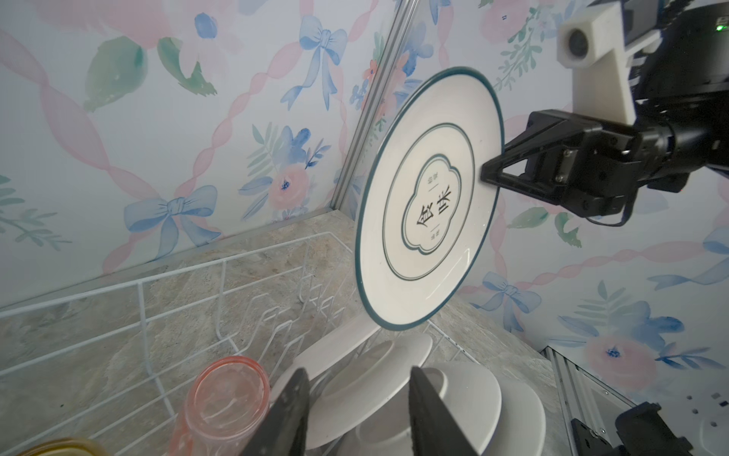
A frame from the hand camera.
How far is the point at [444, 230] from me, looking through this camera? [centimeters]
22.4 cm
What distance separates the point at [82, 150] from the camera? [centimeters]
29.8 cm
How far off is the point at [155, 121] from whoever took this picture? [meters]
0.344 m
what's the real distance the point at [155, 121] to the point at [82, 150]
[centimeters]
8.4 cm
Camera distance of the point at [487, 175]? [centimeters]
22.9 cm
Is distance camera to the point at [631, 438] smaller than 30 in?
Yes
